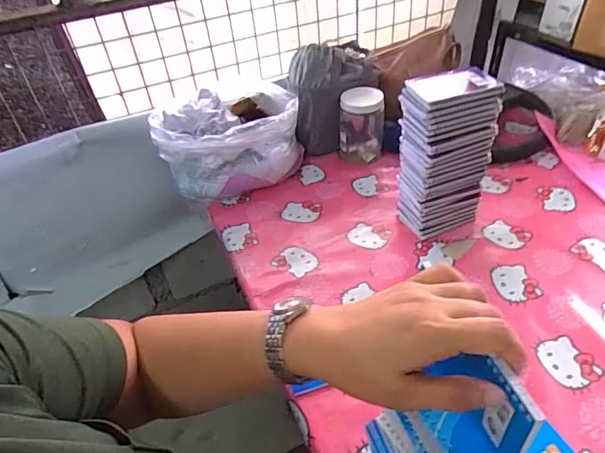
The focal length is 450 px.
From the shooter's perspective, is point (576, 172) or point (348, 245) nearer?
point (348, 245)

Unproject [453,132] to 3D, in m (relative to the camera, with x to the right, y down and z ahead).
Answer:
(0.245, -0.152, 0.730)

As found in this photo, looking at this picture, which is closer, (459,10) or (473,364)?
(473,364)

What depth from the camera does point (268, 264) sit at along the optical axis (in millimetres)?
842

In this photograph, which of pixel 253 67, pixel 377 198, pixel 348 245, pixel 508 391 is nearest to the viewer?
pixel 508 391

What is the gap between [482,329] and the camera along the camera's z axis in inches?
10.34

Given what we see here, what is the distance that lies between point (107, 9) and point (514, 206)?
0.886 meters

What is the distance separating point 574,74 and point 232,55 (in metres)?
1.158

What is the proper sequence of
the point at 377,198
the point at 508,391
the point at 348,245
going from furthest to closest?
the point at 377,198, the point at 348,245, the point at 508,391

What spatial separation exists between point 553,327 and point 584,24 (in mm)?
758

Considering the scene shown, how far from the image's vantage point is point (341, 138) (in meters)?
1.051

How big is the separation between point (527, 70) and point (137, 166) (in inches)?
49.75

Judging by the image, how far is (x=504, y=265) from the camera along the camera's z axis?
0.798 m

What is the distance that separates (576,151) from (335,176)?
55.4 cm

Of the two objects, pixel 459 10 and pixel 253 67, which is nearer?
pixel 253 67

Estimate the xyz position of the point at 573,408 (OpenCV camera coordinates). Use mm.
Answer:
(364, 244, 601)

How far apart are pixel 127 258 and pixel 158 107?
0.379 metres

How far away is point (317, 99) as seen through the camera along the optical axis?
3.356 feet

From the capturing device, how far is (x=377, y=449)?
0.475 meters

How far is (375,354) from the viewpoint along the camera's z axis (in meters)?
0.277

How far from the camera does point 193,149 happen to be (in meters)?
0.925

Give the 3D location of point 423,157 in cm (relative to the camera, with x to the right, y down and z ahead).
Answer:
(20.5, -11.7, 76.0)

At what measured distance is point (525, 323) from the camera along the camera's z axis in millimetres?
701
